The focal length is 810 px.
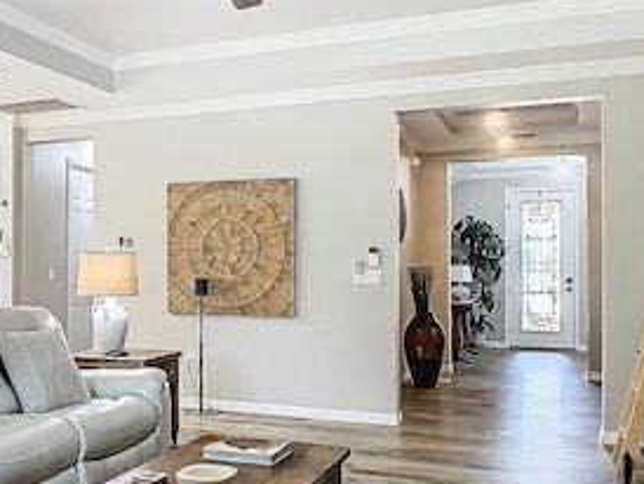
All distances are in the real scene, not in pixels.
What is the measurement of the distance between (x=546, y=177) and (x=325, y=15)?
791 cm

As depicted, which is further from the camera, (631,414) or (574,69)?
(574,69)

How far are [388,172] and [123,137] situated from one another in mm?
2340

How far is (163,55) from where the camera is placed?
20.1 feet

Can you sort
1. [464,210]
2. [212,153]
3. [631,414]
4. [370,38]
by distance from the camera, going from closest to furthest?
[631,414] < [370,38] < [212,153] < [464,210]

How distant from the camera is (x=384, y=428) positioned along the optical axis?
6.10 m

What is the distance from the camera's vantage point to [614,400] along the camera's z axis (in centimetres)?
586

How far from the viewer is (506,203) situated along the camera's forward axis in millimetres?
12829

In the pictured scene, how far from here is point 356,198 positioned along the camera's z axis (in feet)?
21.1

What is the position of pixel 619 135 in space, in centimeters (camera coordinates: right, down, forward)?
(193, -70, 588)

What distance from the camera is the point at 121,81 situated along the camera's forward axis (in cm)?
626

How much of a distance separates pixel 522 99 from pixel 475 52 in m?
0.70

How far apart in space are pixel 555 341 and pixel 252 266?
718 cm

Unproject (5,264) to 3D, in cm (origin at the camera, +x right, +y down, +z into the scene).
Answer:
(-297, 21, 721)

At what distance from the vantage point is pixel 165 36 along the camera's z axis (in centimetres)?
573

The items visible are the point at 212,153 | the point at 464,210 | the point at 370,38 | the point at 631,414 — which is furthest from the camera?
the point at 464,210

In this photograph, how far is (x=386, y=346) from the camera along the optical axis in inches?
248

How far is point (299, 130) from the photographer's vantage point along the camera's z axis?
21.5 feet

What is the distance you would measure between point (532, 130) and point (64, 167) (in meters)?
4.71

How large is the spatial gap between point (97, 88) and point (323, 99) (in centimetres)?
176

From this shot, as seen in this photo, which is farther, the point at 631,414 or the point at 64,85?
the point at 64,85

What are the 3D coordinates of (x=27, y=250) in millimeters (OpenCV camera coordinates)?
(-2788, 74, 7294)
